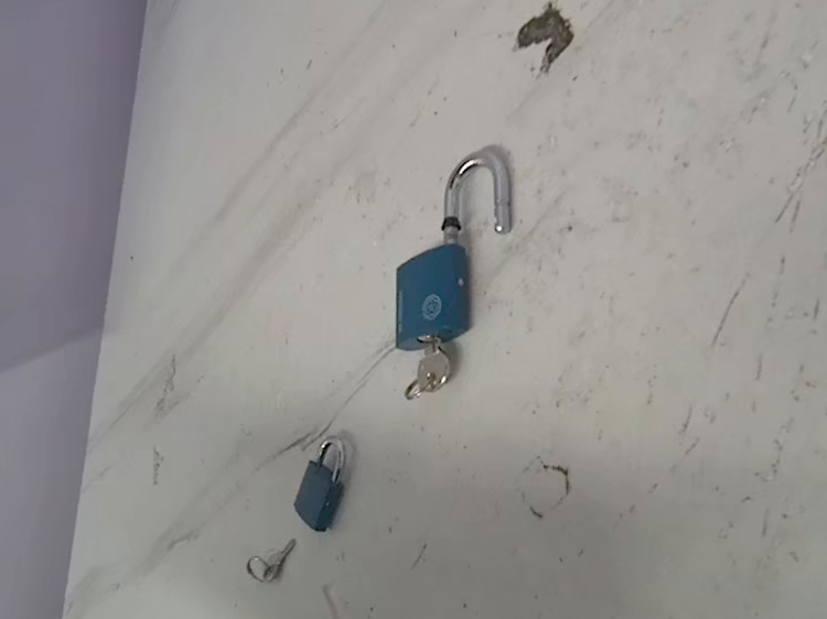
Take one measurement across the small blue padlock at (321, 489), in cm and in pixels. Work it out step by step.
Physical size ≈ 4.4 cm
Edge pixels: (308, 526), (340, 437)
Apparent size = √((340 − 308)² + (526 − 437)²) = 95 px
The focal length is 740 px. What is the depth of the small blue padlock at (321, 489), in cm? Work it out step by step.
Depth = focal length × physical size / apparent size = 740 × 4.4 / 95 = 34.3 cm
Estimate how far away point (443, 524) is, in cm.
30.7
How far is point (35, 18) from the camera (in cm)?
68.0
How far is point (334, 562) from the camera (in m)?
0.361
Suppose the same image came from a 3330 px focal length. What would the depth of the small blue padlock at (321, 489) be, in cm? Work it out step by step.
Depth = focal length × physical size / apparent size = 3330 × 4.4 / 95 = 154.2 cm
